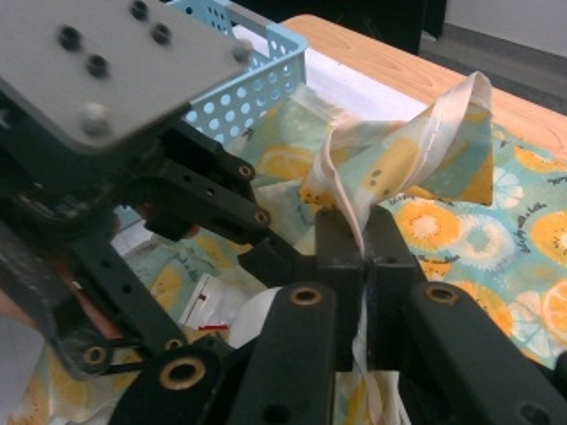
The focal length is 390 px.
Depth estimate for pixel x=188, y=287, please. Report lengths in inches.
10.1
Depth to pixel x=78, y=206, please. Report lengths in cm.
12.8
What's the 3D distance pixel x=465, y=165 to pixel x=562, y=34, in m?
1.677
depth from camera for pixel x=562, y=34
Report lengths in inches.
52.8
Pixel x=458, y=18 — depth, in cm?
164.9
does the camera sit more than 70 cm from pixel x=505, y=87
Yes.
